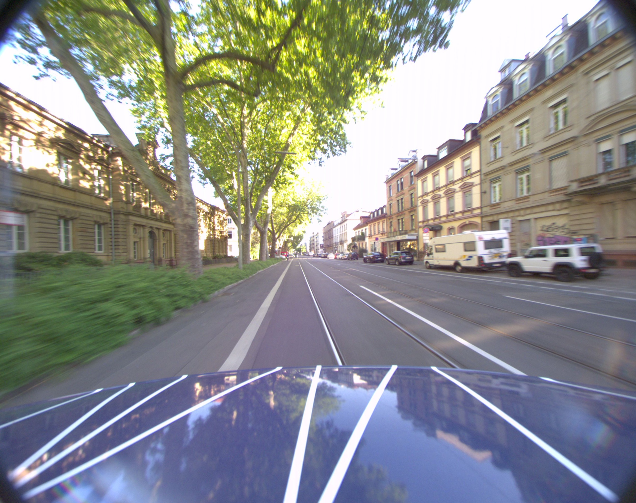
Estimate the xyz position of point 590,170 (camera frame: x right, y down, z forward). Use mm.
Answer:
(16320, -5006, 13450)

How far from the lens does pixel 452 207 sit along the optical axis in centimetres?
2569

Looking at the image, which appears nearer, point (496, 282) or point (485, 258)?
point (496, 282)

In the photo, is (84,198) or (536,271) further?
(84,198)

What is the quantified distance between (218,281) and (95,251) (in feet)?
46.1

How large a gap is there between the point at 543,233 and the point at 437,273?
318 inches

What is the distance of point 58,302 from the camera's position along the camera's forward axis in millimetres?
3851

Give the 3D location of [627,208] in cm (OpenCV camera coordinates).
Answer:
(1691, -250, 1224)

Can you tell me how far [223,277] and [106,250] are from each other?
13.6m

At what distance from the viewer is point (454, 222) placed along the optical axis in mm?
25239

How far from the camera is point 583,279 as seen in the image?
1059cm

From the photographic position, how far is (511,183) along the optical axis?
60.6 feet

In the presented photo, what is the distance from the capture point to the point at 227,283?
11.0 metres

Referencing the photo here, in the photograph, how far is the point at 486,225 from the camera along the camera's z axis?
20.9m

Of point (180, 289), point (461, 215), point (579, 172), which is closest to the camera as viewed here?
point (180, 289)

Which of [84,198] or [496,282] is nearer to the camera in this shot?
[496,282]

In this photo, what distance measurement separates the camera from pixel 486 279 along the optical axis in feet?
41.9

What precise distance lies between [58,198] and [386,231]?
41117 mm

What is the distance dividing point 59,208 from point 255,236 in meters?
55.6

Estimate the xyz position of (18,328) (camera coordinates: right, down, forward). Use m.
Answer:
(-4.01, 1.00, 2.98)

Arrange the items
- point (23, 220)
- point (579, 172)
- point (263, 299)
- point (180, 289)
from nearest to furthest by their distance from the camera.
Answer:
point (180, 289)
point (263, 299)
point (23, 220)
point (579, 172)

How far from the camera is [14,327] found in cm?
295

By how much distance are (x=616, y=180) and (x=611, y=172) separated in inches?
85.0
